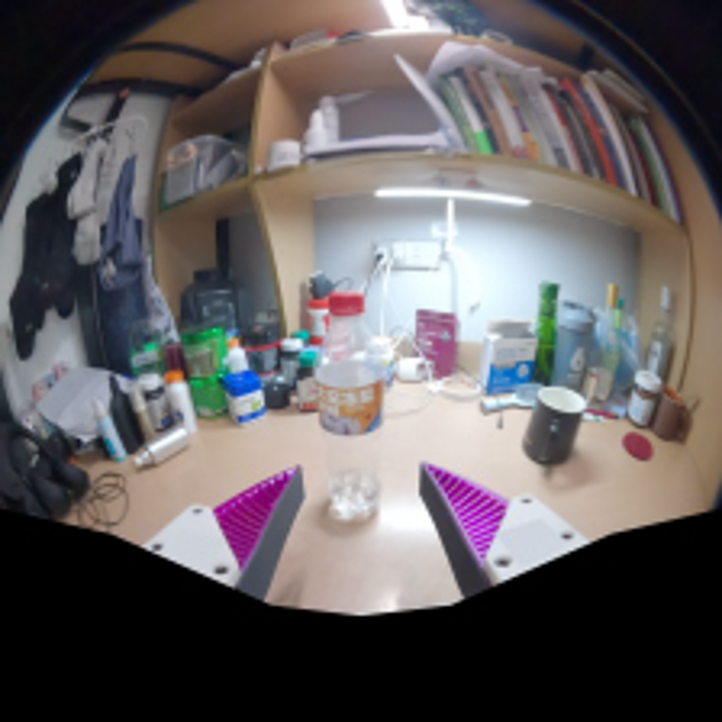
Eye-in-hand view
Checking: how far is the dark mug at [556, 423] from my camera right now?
32.9 centimeters or so.

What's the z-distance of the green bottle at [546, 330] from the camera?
Its depth is about 55.4 centimeters.

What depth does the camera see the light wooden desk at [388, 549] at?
I'd say 25.2 centimeters.

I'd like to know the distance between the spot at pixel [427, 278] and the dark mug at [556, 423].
Approximately 57.5 centimeters.

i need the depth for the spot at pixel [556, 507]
Close to 26.5 centimeters.

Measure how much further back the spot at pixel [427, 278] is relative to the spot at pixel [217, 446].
The spot at pixel [427, 278] is farther by 37.2 centimeters.

